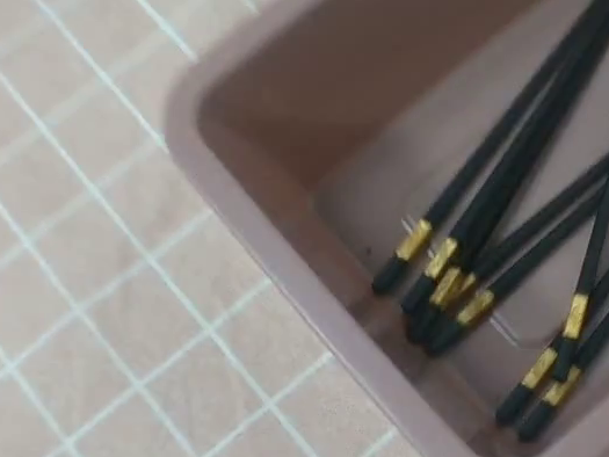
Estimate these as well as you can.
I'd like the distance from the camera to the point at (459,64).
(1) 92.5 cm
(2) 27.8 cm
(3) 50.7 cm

3

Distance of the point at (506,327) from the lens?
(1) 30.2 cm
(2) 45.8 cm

2

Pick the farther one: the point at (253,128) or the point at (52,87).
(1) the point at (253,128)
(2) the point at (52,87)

2

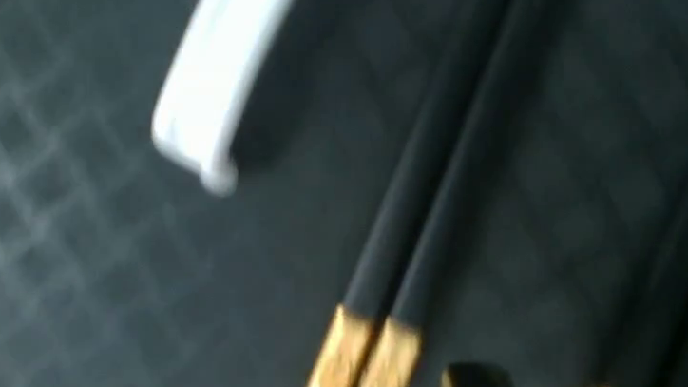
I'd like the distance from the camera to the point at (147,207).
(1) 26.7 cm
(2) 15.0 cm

2

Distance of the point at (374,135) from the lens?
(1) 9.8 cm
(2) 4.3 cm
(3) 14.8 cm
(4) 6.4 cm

3

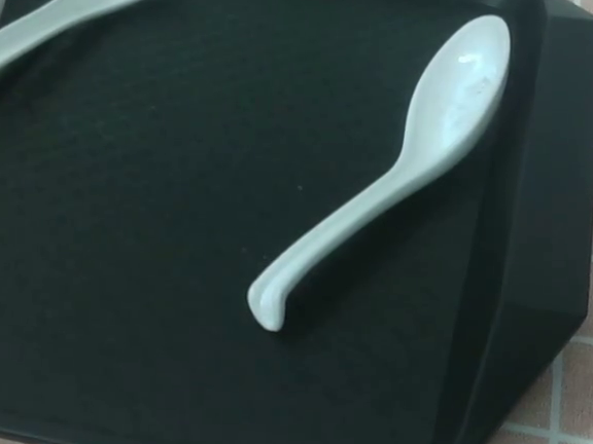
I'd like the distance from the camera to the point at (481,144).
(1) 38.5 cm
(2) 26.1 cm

1

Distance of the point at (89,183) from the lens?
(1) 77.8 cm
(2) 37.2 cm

2

